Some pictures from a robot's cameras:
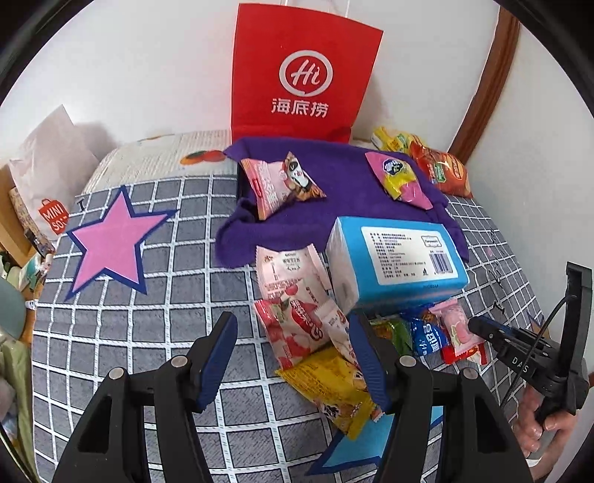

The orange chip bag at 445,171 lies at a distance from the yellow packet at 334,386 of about 48.0cm.
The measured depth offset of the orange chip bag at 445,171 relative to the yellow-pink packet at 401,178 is 5.4cm.
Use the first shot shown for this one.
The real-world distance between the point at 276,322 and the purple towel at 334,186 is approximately 23.8cm.
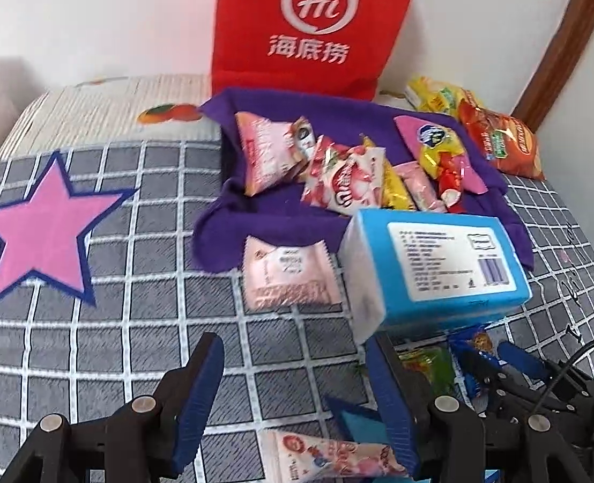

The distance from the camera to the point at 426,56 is 50.1cm.
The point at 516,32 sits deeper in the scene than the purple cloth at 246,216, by 21.4cm.
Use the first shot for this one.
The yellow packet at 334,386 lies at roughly 13.8cm from the camera.
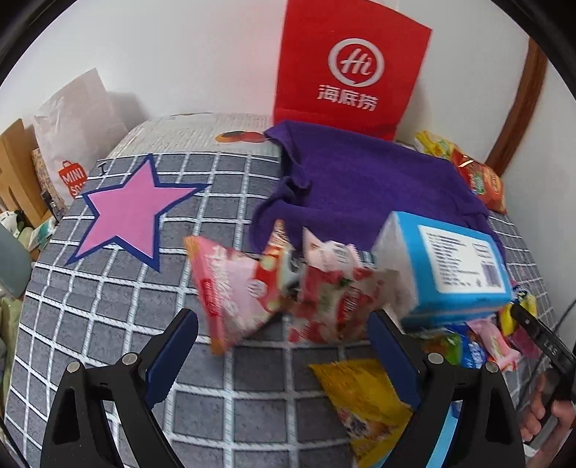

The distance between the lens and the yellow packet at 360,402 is 9.7cm.
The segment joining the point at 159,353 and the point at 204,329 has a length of 8.8cm.
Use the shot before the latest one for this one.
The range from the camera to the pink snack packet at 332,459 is 15.7cm.
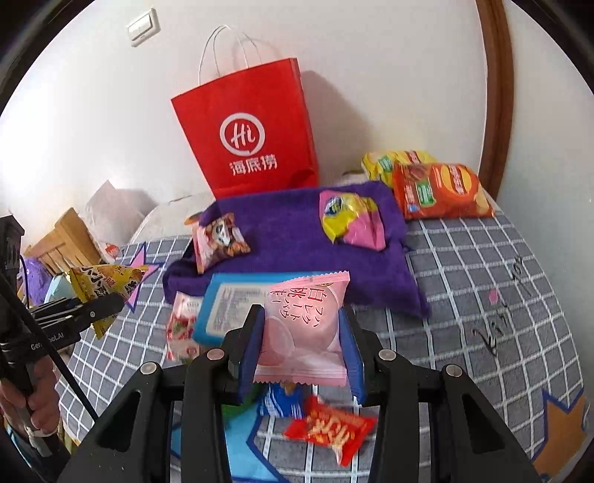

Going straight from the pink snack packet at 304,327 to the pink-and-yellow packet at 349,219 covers 23.3cm.
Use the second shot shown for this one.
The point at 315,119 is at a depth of 38.3cm.
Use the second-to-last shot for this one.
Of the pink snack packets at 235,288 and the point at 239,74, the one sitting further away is the point at 239,74.
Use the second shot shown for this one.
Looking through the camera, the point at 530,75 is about 54.9cm away.
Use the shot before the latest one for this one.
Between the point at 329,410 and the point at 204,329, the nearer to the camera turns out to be the point at 329,410.
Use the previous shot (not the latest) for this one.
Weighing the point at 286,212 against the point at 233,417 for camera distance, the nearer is the point at 233,417.
